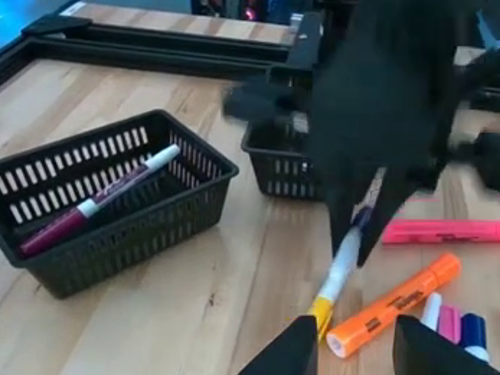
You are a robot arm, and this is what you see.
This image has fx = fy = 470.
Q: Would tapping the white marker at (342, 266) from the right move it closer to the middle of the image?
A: Yes.
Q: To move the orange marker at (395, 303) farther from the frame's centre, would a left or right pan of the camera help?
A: Left.
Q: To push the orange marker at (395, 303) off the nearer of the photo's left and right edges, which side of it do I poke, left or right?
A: Left.
